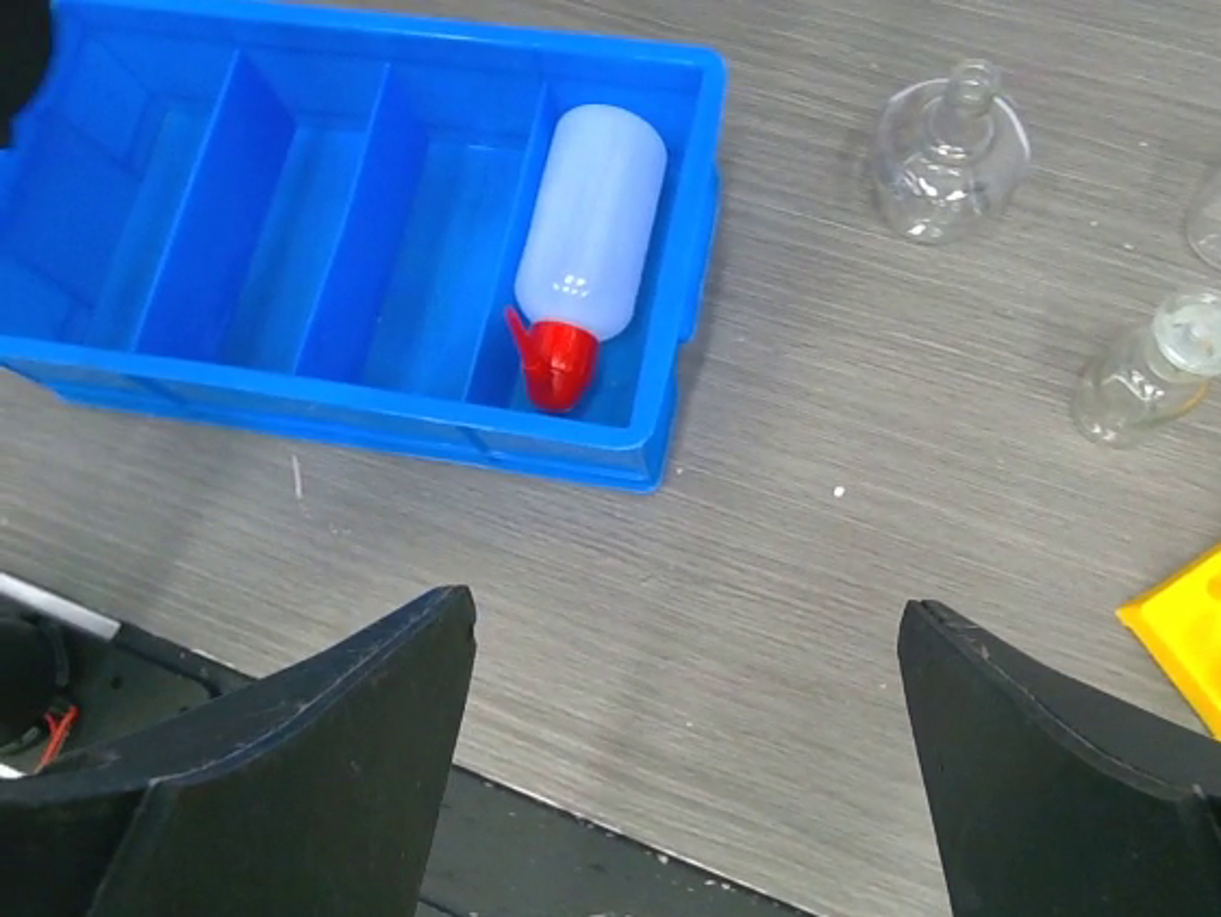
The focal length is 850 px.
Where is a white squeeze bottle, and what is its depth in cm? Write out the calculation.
Pixel: (605, 164)
Edges: (526, 244), (642, 274)
Size in the image = √((642 − 526)² + (274 − 244)²) = 120 px
True size ≈ 5.7 cm
Depth = focal length × true size ÷ size in the image = 850 × 5.7 ÷ 120 = 40.4 cm
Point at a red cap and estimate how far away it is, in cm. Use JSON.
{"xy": [557, 348], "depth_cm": 39.8}
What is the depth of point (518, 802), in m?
0.397
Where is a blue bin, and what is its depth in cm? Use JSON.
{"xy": [268, 205], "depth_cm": 47.3}
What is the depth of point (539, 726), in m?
0.405
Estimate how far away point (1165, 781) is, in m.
0.072
